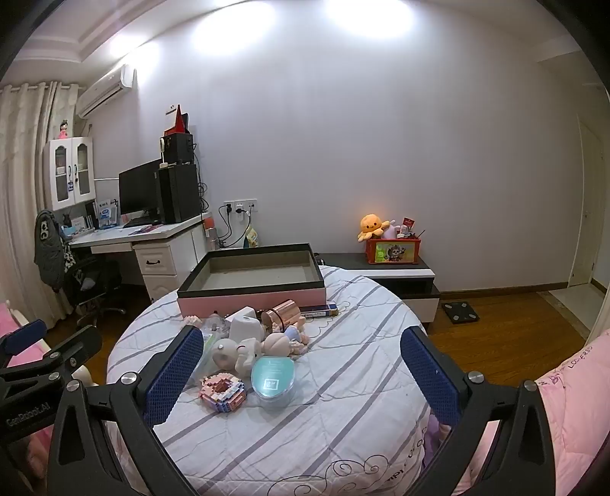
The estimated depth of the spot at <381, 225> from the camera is 135.0 centimeters.
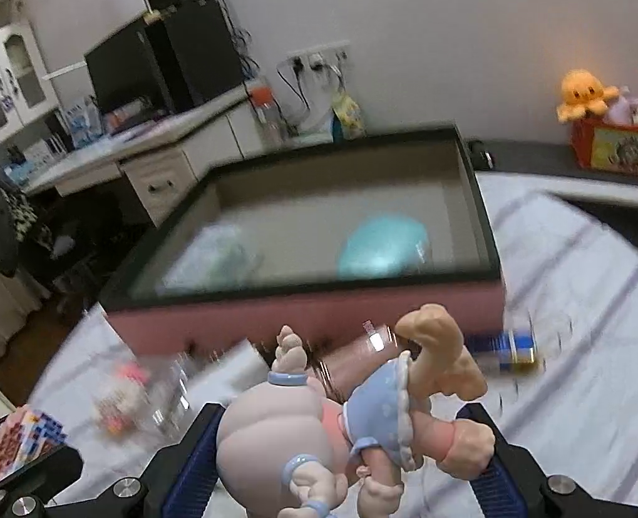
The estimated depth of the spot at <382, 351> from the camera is 18.1 centimeters.
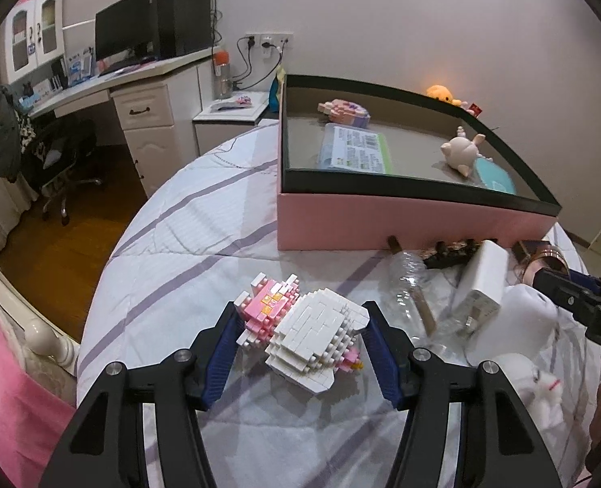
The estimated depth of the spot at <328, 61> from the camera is 98.7 centimeters.
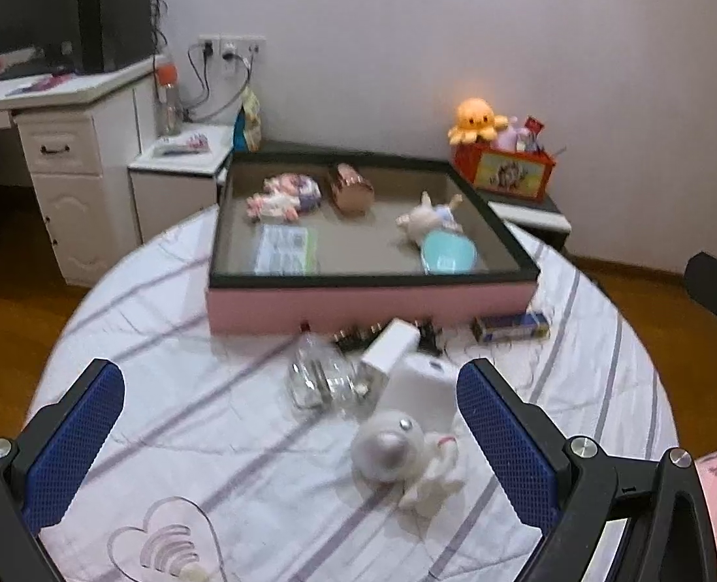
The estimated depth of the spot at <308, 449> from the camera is 24.3 centimeters.
